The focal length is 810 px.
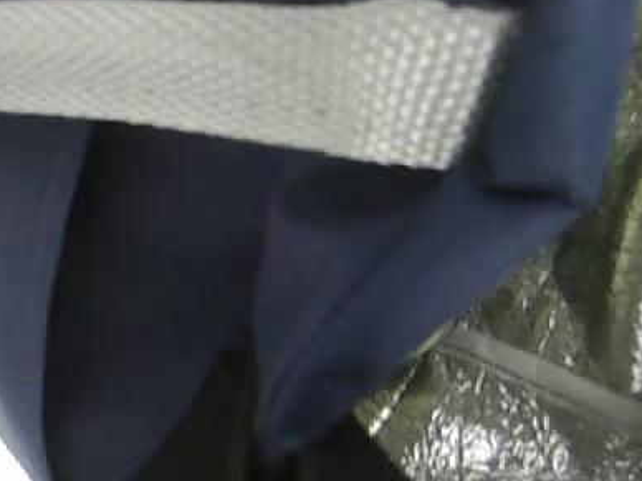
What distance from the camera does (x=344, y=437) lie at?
9.2cm

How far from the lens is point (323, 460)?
0.087 meters

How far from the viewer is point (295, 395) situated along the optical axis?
0.326 ft

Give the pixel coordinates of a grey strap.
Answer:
(159,73)

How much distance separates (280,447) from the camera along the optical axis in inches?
3.66

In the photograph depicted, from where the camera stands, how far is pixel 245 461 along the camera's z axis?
87 mm

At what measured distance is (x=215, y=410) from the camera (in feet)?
0.314
